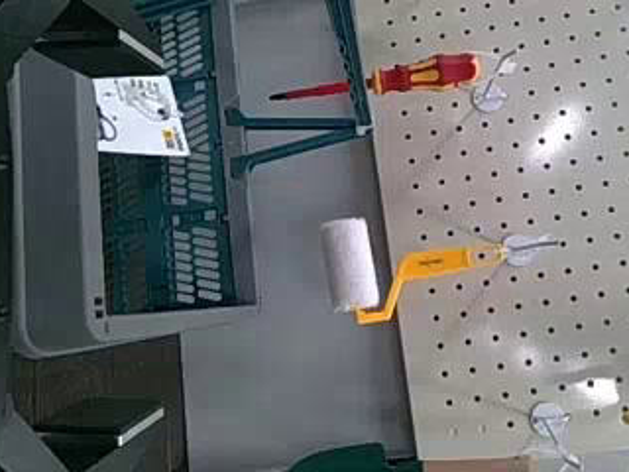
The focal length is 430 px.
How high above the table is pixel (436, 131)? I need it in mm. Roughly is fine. 26
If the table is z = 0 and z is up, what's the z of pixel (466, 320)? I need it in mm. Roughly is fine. 28
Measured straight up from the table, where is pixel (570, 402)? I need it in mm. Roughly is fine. 27
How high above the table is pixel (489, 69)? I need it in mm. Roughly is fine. 23
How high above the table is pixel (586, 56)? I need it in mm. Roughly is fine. 24
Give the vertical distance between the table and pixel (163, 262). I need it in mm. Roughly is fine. 157
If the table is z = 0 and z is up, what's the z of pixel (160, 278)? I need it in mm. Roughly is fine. 157
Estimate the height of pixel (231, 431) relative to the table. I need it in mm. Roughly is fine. 0
